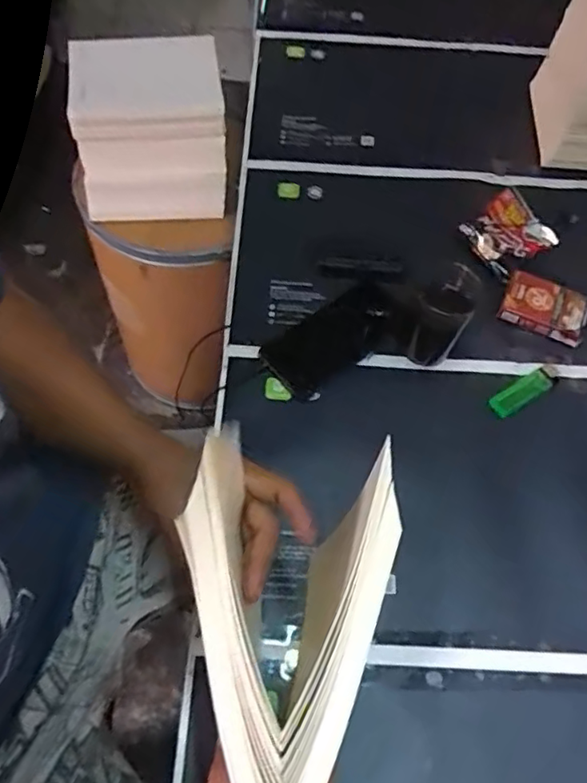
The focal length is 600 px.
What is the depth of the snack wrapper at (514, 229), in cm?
69.9
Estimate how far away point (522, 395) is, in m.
0.602
